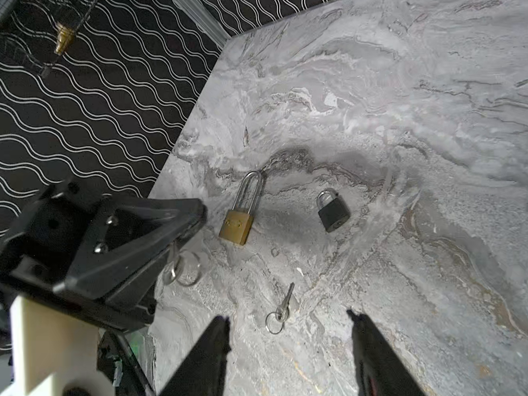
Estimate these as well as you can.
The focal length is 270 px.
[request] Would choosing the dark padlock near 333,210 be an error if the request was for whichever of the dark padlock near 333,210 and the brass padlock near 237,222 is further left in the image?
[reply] yes
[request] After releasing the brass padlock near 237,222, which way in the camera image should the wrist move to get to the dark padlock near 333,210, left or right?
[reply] right
